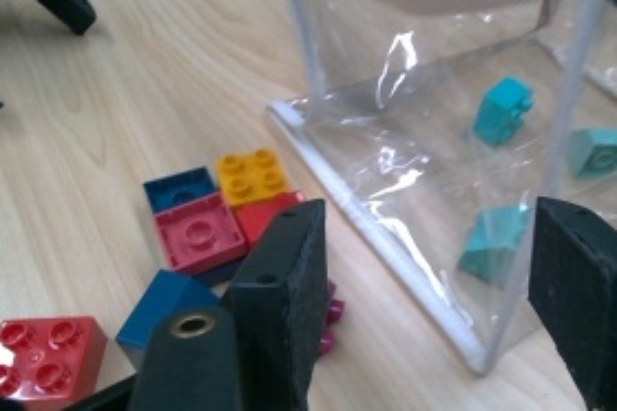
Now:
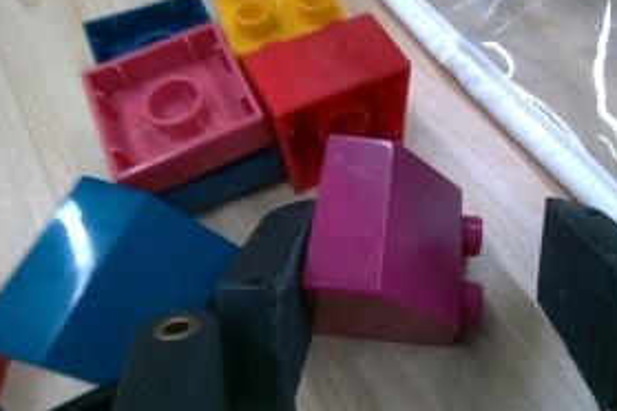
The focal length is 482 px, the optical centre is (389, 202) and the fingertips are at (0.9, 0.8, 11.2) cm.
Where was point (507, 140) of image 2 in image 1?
[372, 253]
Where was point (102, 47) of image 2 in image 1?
[152, 196]
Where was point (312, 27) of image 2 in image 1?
[271, 194]
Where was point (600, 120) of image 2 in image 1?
[425, 242]
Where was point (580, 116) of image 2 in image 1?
[413, 240]
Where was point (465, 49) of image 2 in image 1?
[354, 201]
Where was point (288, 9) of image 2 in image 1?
[258, 182]
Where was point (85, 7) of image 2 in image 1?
[134, 167]
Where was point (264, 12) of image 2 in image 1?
[245, 184]
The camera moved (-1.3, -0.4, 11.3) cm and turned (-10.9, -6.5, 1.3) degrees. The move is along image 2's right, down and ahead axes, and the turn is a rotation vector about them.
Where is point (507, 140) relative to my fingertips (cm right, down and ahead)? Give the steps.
In image 1: (372, 253)
Lens distortion: small
Corrected for the turn = (372, 253) rotated by (10.9, 6.5, -1.3) degrees = (427, 161)
Disparity in x = 427 − 507 = -80 px
Pixels from centre = 427 − 389 = 38 px
Depth = (focal length × move right − pixels from centre × move ahead) / disparity = (482 × (-1.3) − 38 × 11.3) / (-80) = (-626.6 − 429.4) / (-80) = -1056 / (-80) = 13.2 cm
Right of the camera = (x − centre x) × depth / focal length = (507 − 389) × 13.2 / 482 = 3.2 cm
Down from the camera = (y − centre y) × depth / focal length = (140 − 202) × 13.2 / 482 = -1.7 cm
Offset = (right, down, depth) − fingertips = (3.2, -1.7, 13.2) − (0.9, 0.8, 11.2) = (2.3, -2.5, 2.0) cm
Between the fingers? no
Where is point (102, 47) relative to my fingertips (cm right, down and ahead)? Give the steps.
In image 1: (152, 196)
Lens distortion: small
Corrected for the turn = (152, 196) rotated by (10.9, 6.5, -1.3) degrees = (212, 110)
Disparity in x = 212 − 102 = 110 px
Pixels from centre = 212 − 389 = -177 px
Depth = (focal length × move right − pixels from centre × move ahead) / disparity = (482 × (-1.3) − (-177) × 11.3) / 110 = (-626.6 − (-2000.1)) / 110 = 1373.5 / 110 = 12.5 cm
Right of the camera = (x − centre x) × depth / focal length = (102 − 389) × 12.5 / 482 = -7.4 cm
Down from the camera = (y − centre y) × depth / focal length = (47 − 202) × 12.5 / 482 = -4.0 cm
Offset = (right, down, depth) − fingertips = (-7.4, -4.0, 12.5) − (0.9, 0.8, 11.2) = (-8.3, -4.8, 1.3) cm
Between the fingers? no
